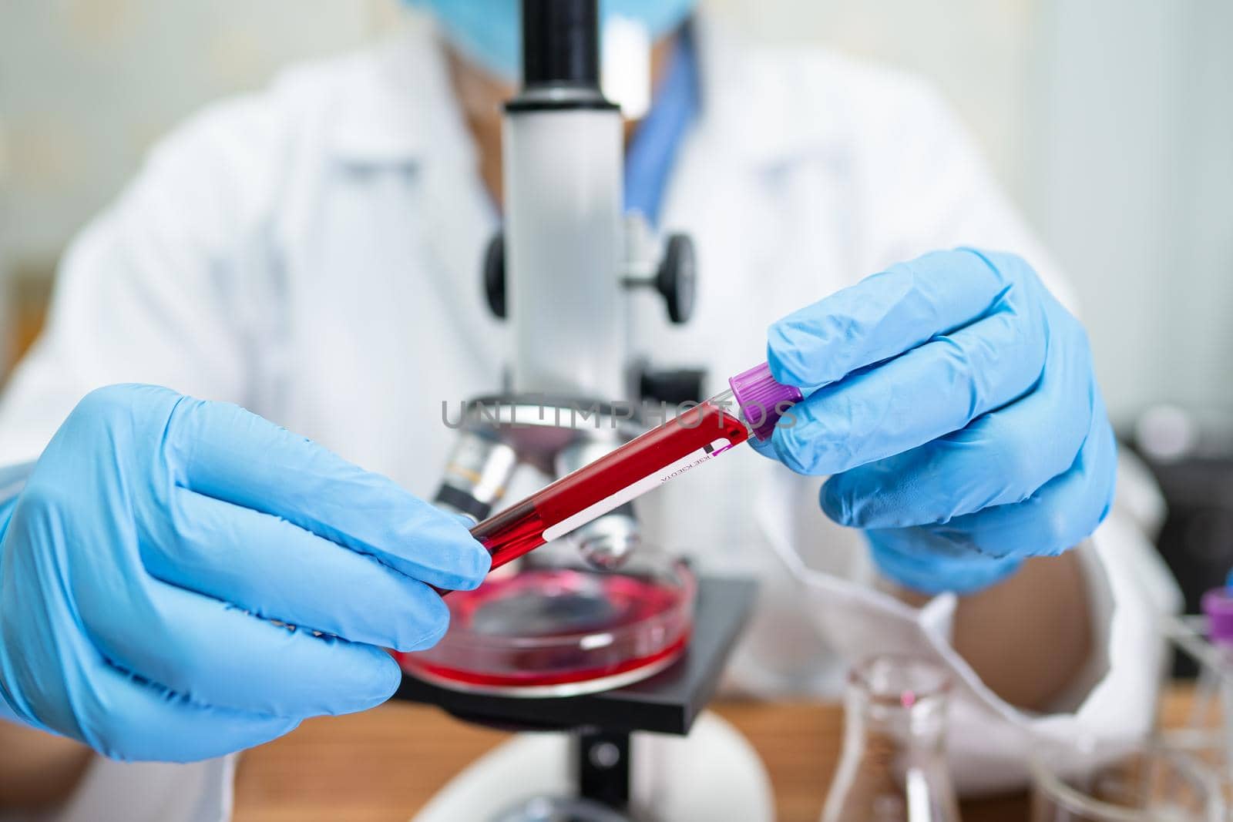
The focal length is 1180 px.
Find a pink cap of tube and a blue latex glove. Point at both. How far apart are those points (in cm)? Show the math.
Pink cap of tube: at (762, 398), depth ≈ 30.9 cm
Blue latex glove: at (947, 417), depth ≈ 31.8 cm
Offset across the image ≈ 5.1 cm
Depth offset = 31.8 − 30.9 = 0.9 cm
Total distance = √(offset across the image² + depth offset²) = √(5.1² + 0.9²) = 5.2 cm
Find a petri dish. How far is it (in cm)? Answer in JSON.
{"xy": [562, 630], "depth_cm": 34.4}
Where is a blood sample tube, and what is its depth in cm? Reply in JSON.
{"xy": [639, 466], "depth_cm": 29.5}
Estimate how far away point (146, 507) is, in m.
0.290
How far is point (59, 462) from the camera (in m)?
0.296
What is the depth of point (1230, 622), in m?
0.369
